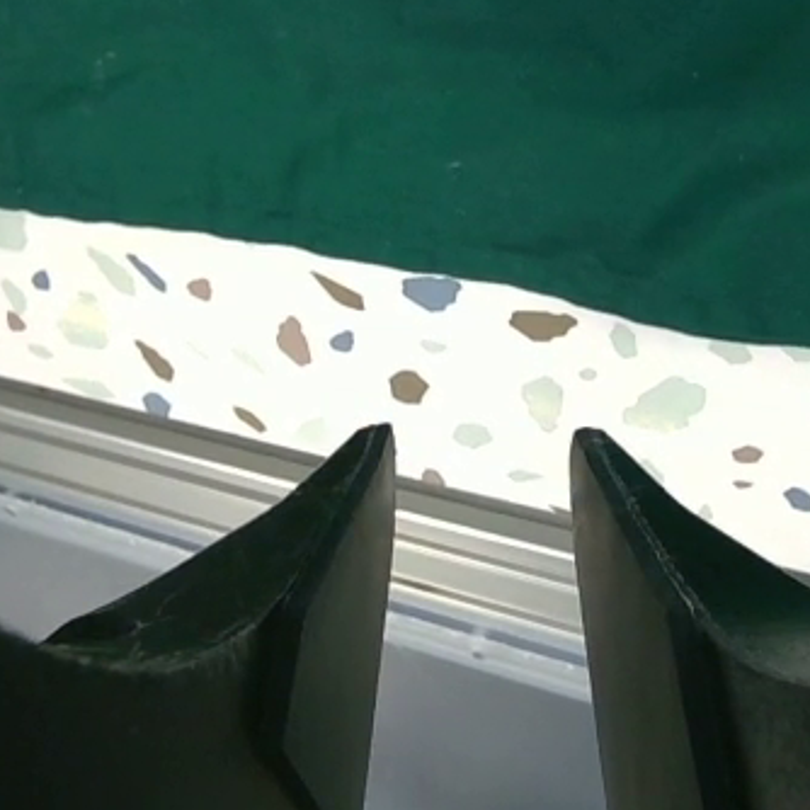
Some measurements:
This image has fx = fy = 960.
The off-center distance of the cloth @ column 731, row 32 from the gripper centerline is 0.047 meters right.
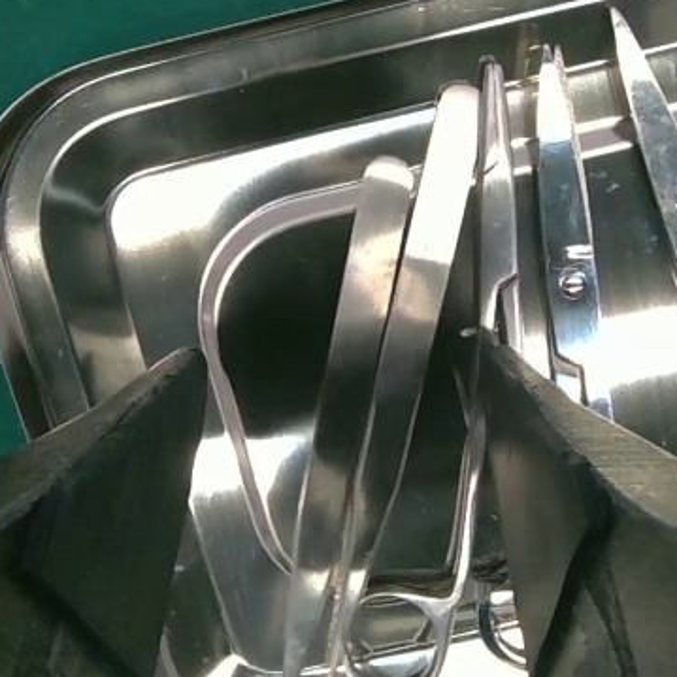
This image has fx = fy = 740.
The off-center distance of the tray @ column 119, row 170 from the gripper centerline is 0.045 meters left.
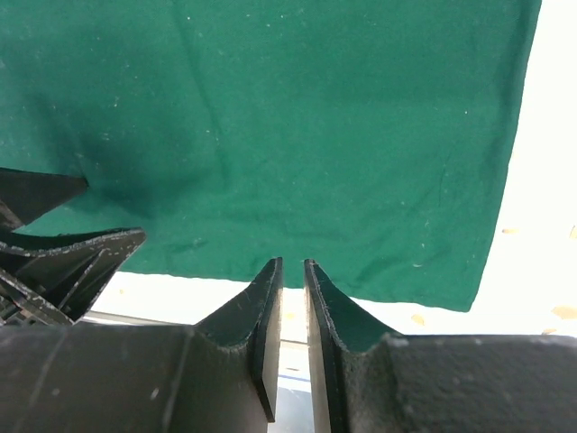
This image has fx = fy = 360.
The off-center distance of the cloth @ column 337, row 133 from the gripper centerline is 0.027 meters right.
